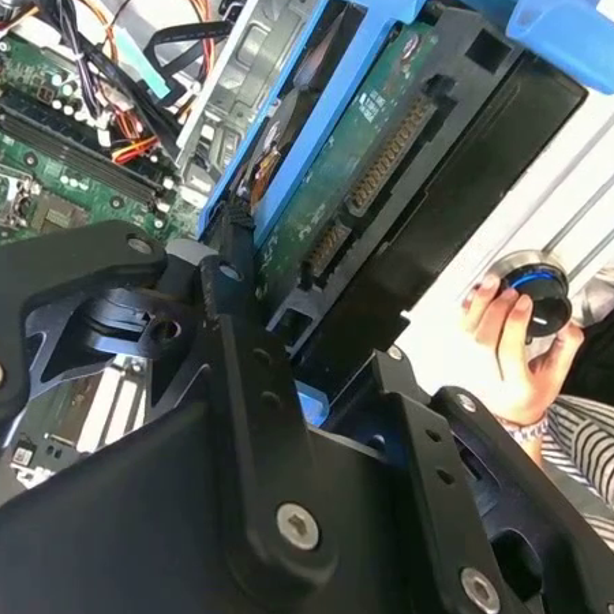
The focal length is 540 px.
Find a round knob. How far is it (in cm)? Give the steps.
Location: (530, 272)
Endpoints: (515, 253), (561, 328)
Span in the image = √((561 - 515)² + (328 - 253)²) = 88 px
Physical span ≈ 7.6 cm
Depth = focal length · physical span / span in the image = 540 · 7.6 / 88 = 46.6 cm
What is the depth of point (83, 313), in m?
0.10
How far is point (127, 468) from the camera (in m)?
0.07
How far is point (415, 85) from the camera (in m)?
0.10
